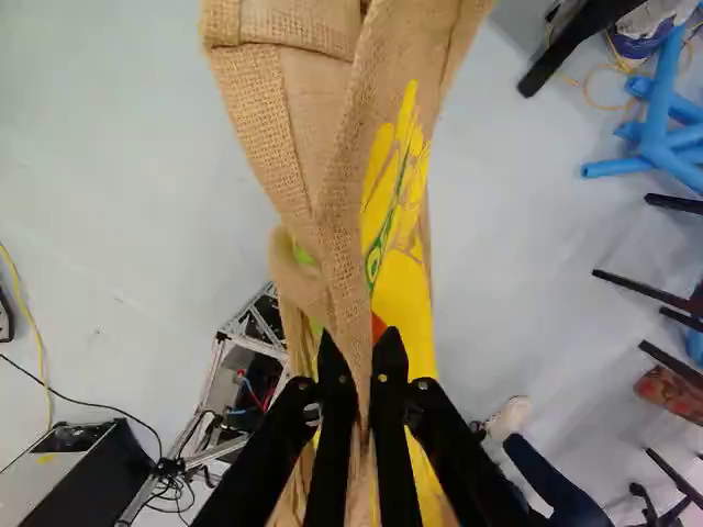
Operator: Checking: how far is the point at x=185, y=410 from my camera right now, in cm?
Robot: 139.4
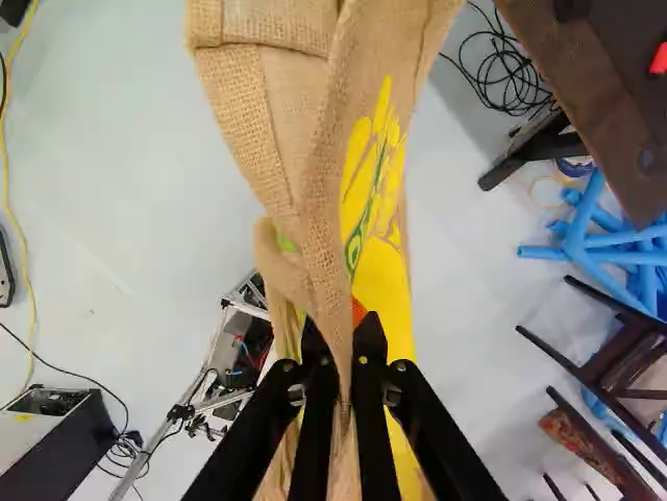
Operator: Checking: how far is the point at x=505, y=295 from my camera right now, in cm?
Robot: 131.6
